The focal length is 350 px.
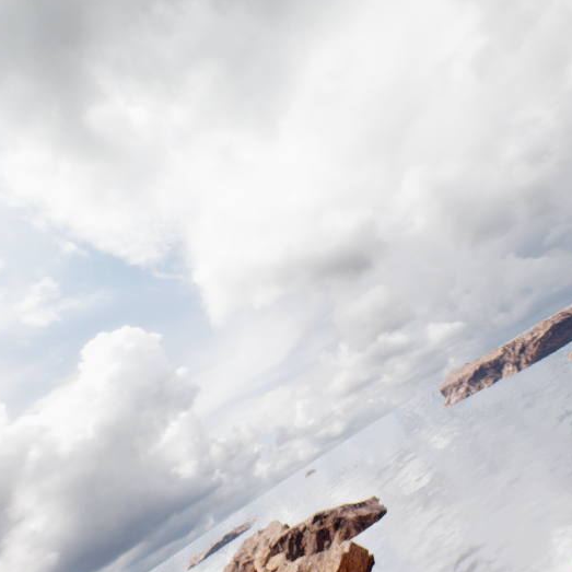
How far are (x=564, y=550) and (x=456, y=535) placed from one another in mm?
24067

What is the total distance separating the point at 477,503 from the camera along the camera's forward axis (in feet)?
238

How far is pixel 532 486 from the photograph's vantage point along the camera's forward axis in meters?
66.1

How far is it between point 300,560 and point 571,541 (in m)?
54.5

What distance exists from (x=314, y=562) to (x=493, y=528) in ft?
122

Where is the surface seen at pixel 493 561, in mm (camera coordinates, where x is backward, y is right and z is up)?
(-51561, 32118, -42785)

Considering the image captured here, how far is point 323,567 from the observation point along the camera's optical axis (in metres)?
70.1

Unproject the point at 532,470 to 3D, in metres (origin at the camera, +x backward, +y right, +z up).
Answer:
(-72.14, 52.46, -39.73)

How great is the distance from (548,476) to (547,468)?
3.77 meters

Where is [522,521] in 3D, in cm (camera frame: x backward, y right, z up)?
(-5722, 4027, -4031)

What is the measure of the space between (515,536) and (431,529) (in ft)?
77.1

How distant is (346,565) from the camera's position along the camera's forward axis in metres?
65.7

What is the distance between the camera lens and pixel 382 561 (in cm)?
7277

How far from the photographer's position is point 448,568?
56617 mm

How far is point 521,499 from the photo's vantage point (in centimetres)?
6387

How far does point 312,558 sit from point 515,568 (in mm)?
43485

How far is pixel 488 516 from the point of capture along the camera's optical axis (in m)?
64.8

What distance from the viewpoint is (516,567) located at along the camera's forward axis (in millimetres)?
47531
